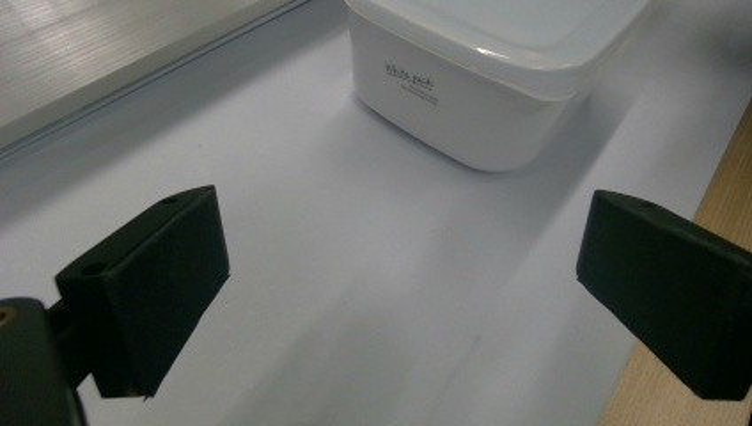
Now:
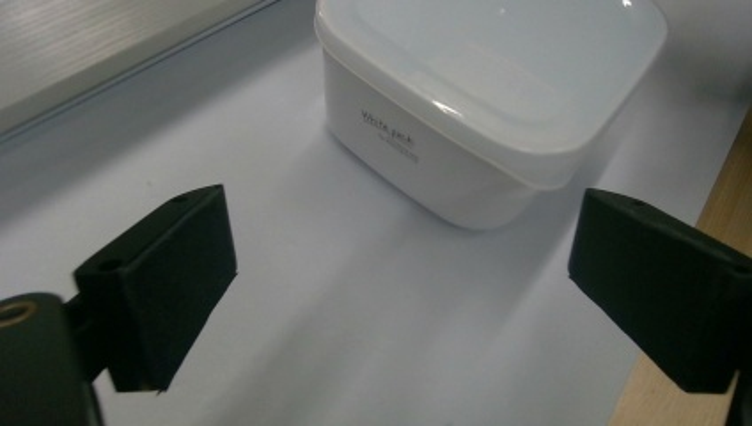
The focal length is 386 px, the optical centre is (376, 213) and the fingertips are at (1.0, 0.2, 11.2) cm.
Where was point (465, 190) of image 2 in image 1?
[484, 126]
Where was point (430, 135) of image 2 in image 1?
[447, 72]
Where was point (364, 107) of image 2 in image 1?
[387, 60]
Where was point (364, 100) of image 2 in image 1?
[387, 53]
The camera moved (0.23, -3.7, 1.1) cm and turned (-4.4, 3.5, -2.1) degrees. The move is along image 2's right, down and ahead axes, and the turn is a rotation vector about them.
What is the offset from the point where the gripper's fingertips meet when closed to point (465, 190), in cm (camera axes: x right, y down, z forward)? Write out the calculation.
In image 1: (484, 126)
Lens distortion: small
Without the rotation = (484, 126) rotated by (4.4, -3.5, 2.1) degrees = (465, 99)
Disparity in y = 99 - 190 = -91 px
Pixels from centre = 99 - 213 = -114 px
Depth = (focal length · move down - pixels from centre · move ahead) / disparity = (386 · (-3.7) - (-114) · 1.1) / (-91) = (-1428.2 - (-125.4)) / (-91) = -1302.8 / (-91) = 14.3 cm
Right of the camera = (x - centre x) · depth / focal length = (465 - 376) · 14.3 / 386 = 3.3 cm
Down from the camera = (y - centre y) · depth / focal length = (190 - 213) · 14.3 / 386 = -0.9 cm
From the fingertips = (right, down, depth) - fingertips = (3.3, -0.9, 14.3) - (1.0, 0.2, 11.2) = (2.3, -1.1, 3.1) cm
Would the fingertips close on that exact spot? no
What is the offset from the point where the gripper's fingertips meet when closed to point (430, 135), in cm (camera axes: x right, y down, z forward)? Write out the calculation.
In image 1: (447, 72)
Lens distortion: small
Without the rotation = (447, 72) rotated by (4.4, -3.5, 2.1) degrees = (430, 41)
Disparity in y = 41 - 135 = -94 px
Pixels from centre = 41 - 213 = -172 px
Depth = (focal length · move down - pixels from centre · move ahead) / disparity = (386 · (-3.7) - (-172) · 1.1) / (-94) = (-1428.2 - (-189.2)) / (-94) = -1239 / (-94) = 13.2 cm
Right of the camera = (x - centre x) · depth / focal length = (430 - 376) · 13.2 / 386 = 1.8 cm
Down from the camera = (y - centre y) · depth / focal length = (135 - 213) · 13.2 / 386 = -2.7 cm
From the fingertips = (right, down, depth) - fingertips = (1.8, -2.7, 13.2) - (1.0, 0.2, 11.2) = (0.8, -2.9, 2.0) cm
Would the fingertips close on that exact spot? no
